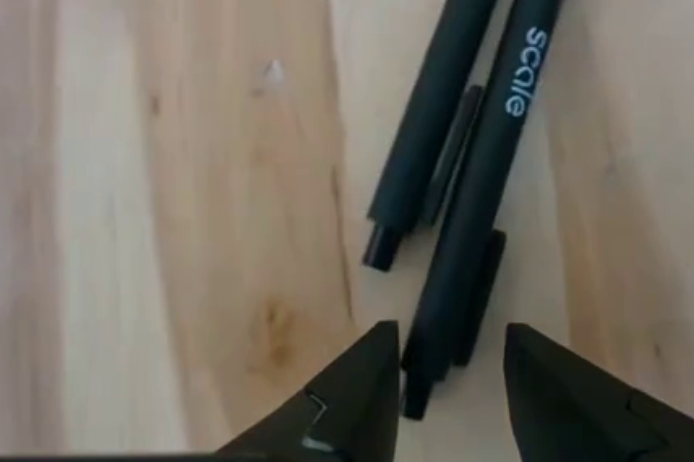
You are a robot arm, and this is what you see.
* **lateral and vertical TCP move to the black pens at x=474, y=167:** Right 0cm and up 3cm
